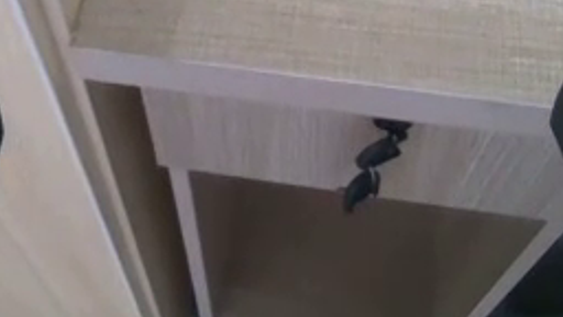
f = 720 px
quick q: the spot at (297, 309) farther from cam than the black handle located at (379, 161)? (Y/N)
Answer:
Y
nearer the camera? the spot at (401, 124) or the spot at (473, 188)
Answer in a sentence.
Answer:
Pretty sure it's the spot at (401, 124).
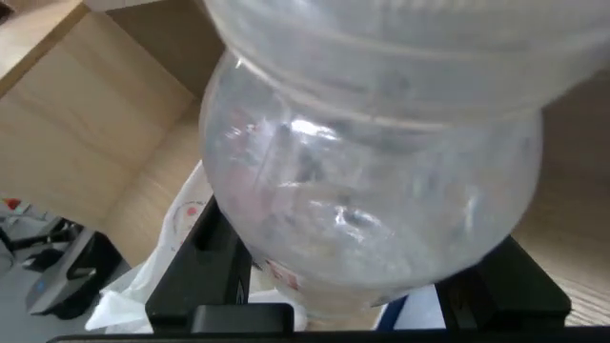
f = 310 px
quick q: the spot at (113, 126) farther from cam than the spot at (589, 170)? (Y/N)
Answer:
Y
nearer the camera? the spot at (172, 147) or the spot at (120, 291)
Answer in a sentence.
Answer:
Pretty sure it's the spot at (120, 291).
